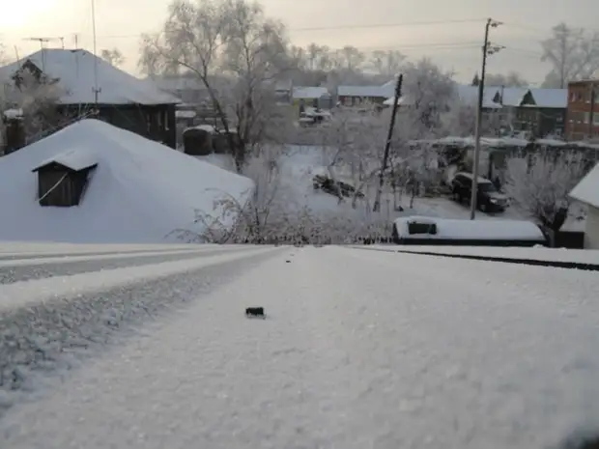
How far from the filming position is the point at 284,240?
48.0ft

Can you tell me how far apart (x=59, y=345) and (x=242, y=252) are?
5.67 metres

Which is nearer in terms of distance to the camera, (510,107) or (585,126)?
(585,126)

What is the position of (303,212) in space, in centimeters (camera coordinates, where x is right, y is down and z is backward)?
(13, -34, -1744)

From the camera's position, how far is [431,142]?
36500 mm

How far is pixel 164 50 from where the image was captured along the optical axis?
35.8 meters

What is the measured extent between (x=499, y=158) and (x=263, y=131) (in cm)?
1479

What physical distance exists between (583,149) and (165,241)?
28.2 m

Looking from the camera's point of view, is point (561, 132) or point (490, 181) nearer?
point (490, 181)

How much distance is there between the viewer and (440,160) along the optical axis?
36.3 metres

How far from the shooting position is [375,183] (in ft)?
104

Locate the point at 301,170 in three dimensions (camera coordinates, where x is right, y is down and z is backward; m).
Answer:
(0.14, -3.10, -34.47)

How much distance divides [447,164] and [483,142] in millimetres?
3876

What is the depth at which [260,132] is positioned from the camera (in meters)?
36.4

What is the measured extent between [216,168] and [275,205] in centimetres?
290

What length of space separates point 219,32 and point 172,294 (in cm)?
3576

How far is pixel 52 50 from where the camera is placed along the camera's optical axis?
36.1 metres

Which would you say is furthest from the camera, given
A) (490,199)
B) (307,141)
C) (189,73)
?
(307,141)

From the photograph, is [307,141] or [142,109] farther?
[307,141]

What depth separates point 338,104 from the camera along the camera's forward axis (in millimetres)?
43500

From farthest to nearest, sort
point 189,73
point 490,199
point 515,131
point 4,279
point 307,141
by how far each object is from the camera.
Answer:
point 515,131, point 307,141, point 189,73, point 490,199, point 4,279

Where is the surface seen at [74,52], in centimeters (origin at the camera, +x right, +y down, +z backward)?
(-1350, -1033, -3609)

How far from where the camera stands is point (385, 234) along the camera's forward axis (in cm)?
1859
